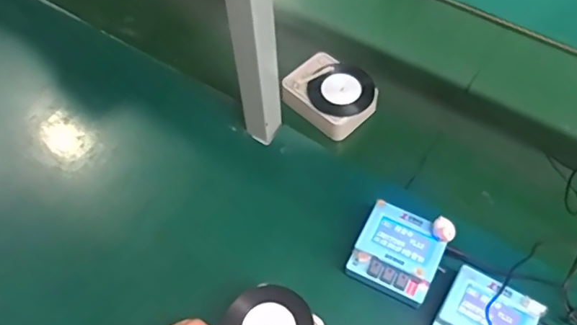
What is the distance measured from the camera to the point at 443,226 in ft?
1.993

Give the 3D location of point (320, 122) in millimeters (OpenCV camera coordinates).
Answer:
(49, -59, 762)

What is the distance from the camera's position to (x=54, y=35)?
1.241 m

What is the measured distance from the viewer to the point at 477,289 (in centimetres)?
58.5

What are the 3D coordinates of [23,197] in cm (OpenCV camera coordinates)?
(-38.2, 5.0, 76.8)

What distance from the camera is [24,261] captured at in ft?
2.550

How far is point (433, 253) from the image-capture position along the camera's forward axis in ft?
2.002

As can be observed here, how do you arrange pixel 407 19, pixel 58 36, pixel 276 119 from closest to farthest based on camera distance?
pixel 276 119 → pixel 407 19 → pixel 58 36

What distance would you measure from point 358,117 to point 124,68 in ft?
2.799

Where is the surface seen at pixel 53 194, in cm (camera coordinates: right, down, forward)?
(-34.7, 4.7, 78.2)

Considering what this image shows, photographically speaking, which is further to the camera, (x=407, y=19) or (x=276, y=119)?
(x=407, y=19)

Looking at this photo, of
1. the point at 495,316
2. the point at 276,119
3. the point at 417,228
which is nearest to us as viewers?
the point at 495,316

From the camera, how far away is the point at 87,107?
1.409 m

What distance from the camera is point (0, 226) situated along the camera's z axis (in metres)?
0.760

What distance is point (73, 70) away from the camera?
1.336 meters

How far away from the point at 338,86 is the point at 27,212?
1.619ft

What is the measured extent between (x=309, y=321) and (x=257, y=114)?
0.289m

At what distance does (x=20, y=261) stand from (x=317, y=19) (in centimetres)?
67.2

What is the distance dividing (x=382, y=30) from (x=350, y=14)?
0.239 feet

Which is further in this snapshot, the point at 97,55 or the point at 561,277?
the point at 97,55

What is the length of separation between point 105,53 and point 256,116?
0.790 meters

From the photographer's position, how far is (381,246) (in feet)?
2.055

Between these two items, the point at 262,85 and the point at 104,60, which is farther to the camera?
the point at 104,60
